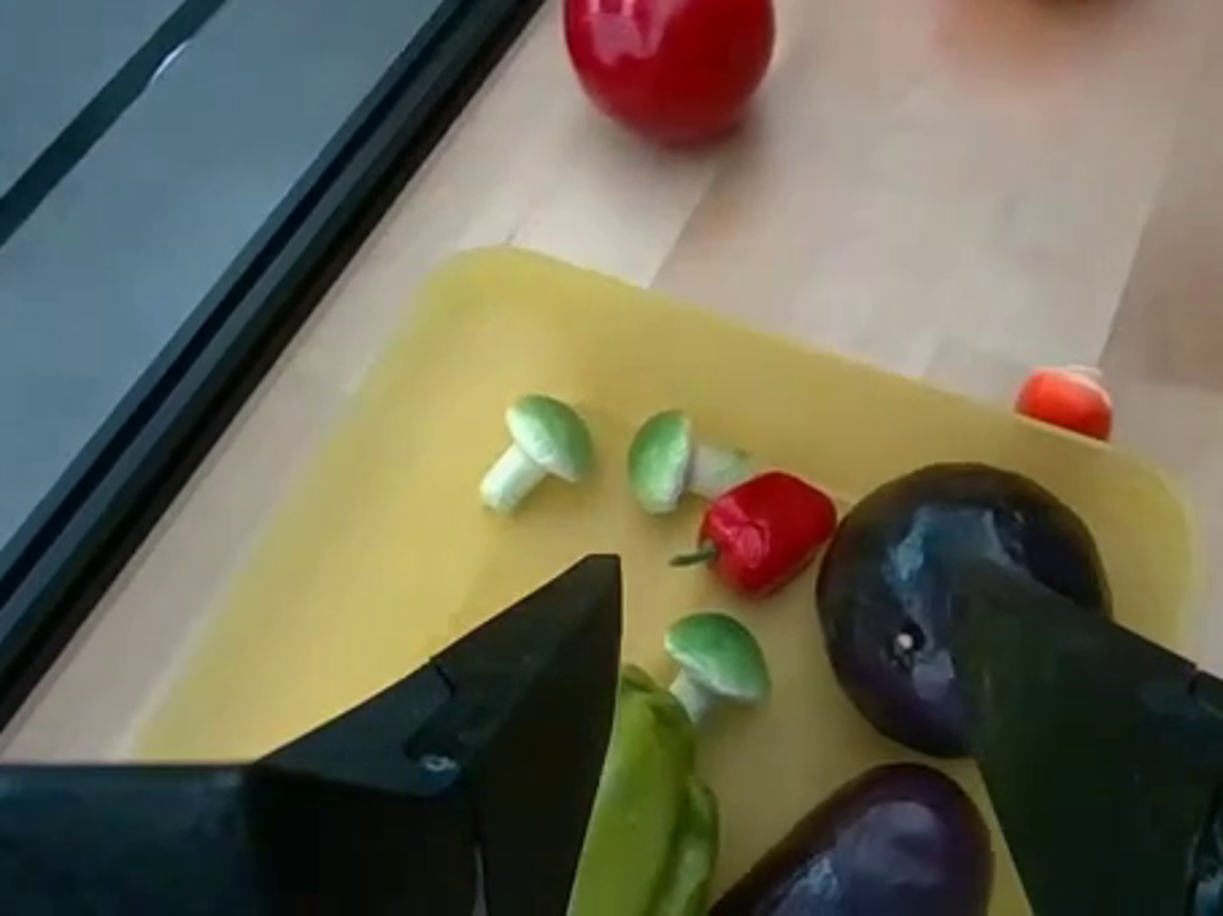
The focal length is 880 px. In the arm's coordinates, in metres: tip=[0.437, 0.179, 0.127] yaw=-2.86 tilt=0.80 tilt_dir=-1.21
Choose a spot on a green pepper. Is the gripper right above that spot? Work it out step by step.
Green pepper: pixel (649, 806)
Spot straight below the gripper: (793, 733)
Error right in the picture ≈ -0.030 m
Error up in the picture ≈ -0.021 m
Picture right, in the arm's axes = (cos(yaw), sin(yaw)) = (cos(-2.86), sin(-2.86)) = (-0.961, -0.278)
Picture up, in the arm's axes = (-sin(yaw), cos(yaw)) = (0.278, -0.961)
Move = error right * picture right + error up * picture up = -0.030 * (-0.961, -0.278) + (-0.021) * (0.278, -0.961) = (0.023, 0.029) m
Target = tip + move = (0.437, 0.179) + (0.023, 0.029) = (0.460, 0.208) m
Length of the move = sqrt(0.023^2 + 0.029^2) = 0.037 m
Lined up (within 0.02 m)? 0.037 >= 0.02, so no
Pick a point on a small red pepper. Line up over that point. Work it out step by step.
Small red pepper: pixel (768, 522)
Spot straight below the gripper: (793, 733)
Error right in the picture ≈ -0.005 m
Error up in the picture ≈ 0.050 m
Picture right, in the arm's axes = (cos(yaw), sin(yaw)) = (cos(-2.86), sin(-2.86)) = (-0.961, -0.278)
Picture up, in the arm's axes = (-sin(yaw), cos(yaw)) = (0.278, -0.961)
Move = error right * picture right + error up * picture up = -0.005 * (-0.961, -0.278) + 0.050 * (0.278, -0.961) = (0.019, -0.047) m
Target = tip + move = (0.437, 0.179) + (0.019, -0.047) = (0.456, 0.132) m
Length of the move = sqrt(0.019^2 + (-0.047)^2) = 0.051 m
Lined up before moving (within 0.02 m)? 0.051 >= 0.02, so no
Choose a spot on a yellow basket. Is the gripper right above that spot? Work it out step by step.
Yellow basket: pixel (387, 566)
Spot straight below the gripper: (793, 733)
Error right in the picture ≈ -0.116 m
Error up in the picture ≈ 0.047 m
Picture right, in the arm's axes = (cos(yaw), sin(yaw)) = (cos(-2.86), sin(-2.86)) = (-0.961, -0.278)
Picture up, in the arm's axes = (-sin(yaw), cos(yaw)) = (0.278, -0.961)
Move = error right * picture right + error up * picture up = -0.116 * (-0.961, -0.278) + 0.047 * (0.278, -0.961) = (0.125, -0.013) m
Target = tip + move = (0.437, 0.179) + (0.125, -0.013) = (0.562, 0.166) m
Length of the move = sqrt(0.125^2 + (-0.013)^2) = 0.126 m
Lined up (within 0.02 m)? 0.126 >= 0.02, so no
